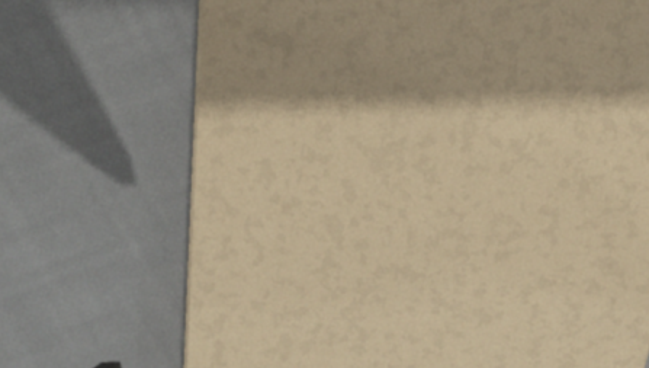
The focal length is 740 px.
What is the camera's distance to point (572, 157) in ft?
0.395

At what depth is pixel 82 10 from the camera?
5.69 inches

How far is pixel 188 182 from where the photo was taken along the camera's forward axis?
0.511 ft

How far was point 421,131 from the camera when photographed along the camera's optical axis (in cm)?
12.2

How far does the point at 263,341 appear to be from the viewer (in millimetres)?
142

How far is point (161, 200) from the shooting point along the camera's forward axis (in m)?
0.158

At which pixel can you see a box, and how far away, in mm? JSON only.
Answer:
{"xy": [452, 128], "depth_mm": 121}

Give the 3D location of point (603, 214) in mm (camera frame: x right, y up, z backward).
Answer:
(48, -5, -124)

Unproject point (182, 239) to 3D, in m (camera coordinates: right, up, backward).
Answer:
(-0.029, -0.011, -0.161)

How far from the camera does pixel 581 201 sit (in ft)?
0.405

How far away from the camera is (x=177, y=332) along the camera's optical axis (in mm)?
170
